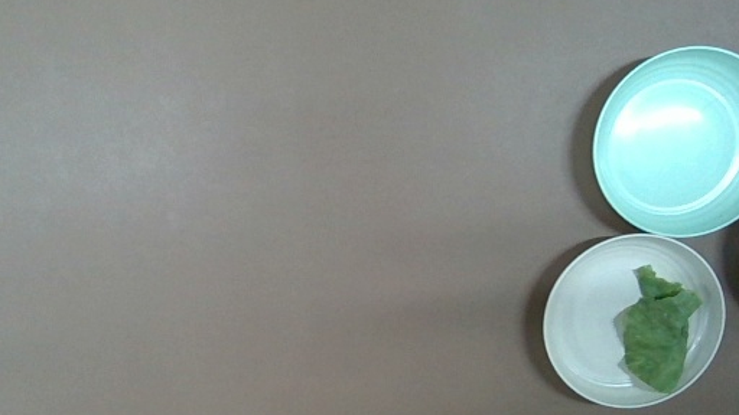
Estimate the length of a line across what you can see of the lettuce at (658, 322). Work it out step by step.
Physical size ≈ 11.3 cm
Edges: (639, 379), (672, 283)
Size in pixels = √((672 - 639)² + (379 - 283)²) = 102 px
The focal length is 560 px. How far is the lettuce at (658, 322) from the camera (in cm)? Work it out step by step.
Depth = focal length × physical size / size in pixels = 560 × 11.3 / 102 = 62.0 cm
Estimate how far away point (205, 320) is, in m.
0.65
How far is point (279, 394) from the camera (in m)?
0.66
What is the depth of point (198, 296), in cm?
64.1
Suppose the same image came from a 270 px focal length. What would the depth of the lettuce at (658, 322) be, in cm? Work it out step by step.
Depth = focal length × physical size / size in pixels = 270 × 11.3 / 102 = 29.9 cm
